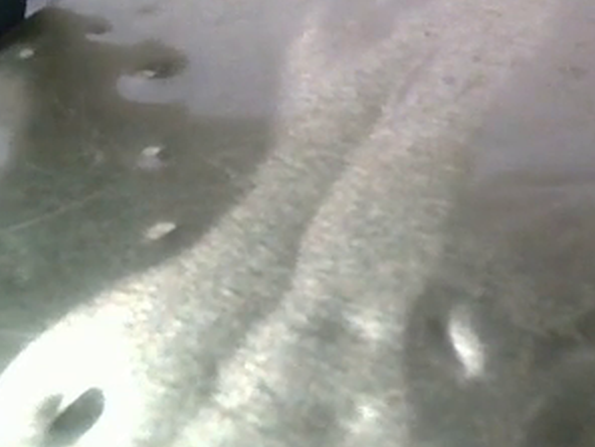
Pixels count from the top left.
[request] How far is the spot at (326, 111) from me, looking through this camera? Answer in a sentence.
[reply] The spot at (326, 111) sits about 6.4 cm away.
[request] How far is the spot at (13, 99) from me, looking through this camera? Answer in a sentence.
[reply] The spot at (13, 99) sits about 6.9 cm away.
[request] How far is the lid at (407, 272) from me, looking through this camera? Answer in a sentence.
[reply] The lid at (407, 272) sits about 5.2 cm away.
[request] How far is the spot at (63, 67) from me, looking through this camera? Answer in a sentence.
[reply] The spot at (63, 67) sits about 7.1 cm away.
